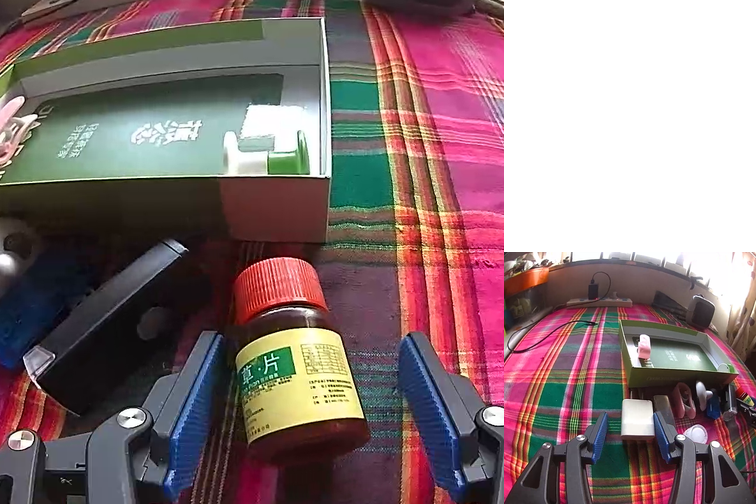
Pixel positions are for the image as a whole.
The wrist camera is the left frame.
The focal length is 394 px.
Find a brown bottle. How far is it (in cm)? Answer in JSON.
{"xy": [299, 375], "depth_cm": 9.0}
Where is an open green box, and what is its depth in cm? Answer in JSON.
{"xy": [159, 203], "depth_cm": 13.4}
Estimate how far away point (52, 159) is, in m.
0.187
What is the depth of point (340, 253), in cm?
15.0
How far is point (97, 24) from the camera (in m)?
0.344
